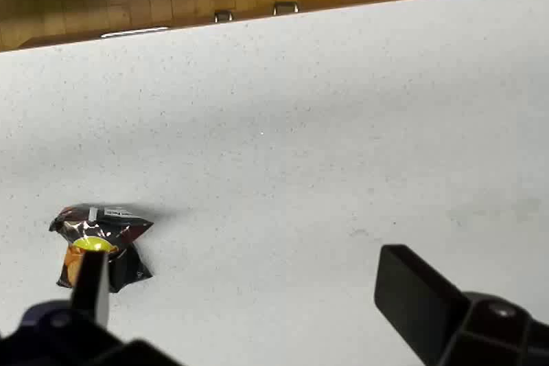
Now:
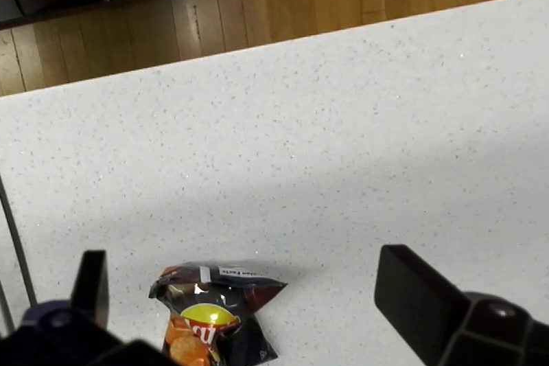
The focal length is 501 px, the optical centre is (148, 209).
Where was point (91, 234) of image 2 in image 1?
[4, 178]
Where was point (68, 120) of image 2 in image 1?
out of view
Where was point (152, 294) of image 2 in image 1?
[51, 227]
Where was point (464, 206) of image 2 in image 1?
[295, 167]
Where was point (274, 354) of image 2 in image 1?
[149, 274]
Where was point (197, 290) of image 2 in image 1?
[85, 226]
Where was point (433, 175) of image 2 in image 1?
[273, 142]
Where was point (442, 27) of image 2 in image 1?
[284, 28]
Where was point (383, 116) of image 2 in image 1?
[238, 95]
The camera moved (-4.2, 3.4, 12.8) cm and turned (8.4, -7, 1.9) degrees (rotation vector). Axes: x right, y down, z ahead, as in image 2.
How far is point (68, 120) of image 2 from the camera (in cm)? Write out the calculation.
Same point in image 1: out of view, so can't triangulate
Depth by eye ≈ 46.4 cm
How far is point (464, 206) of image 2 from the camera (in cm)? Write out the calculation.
Same point in image 1: (295, 167)
Lens distortion: small
Without the rotation = (295, 167) rotated by (-8.4, 7, -1.9) degrees = (364, 234)
Disparity in x = 364 - 464 = -100 px
Pixels from centre = 364 - 148 = 216 px
Depth = (focal length × move right - pixels from centre × move ahead) / disparity = (501 × (-4.2) - 216 × 12.8) / (-100) = (-2104.2 - 2764.8) / (-100) = -4869 / (-100) = 48.7 cm
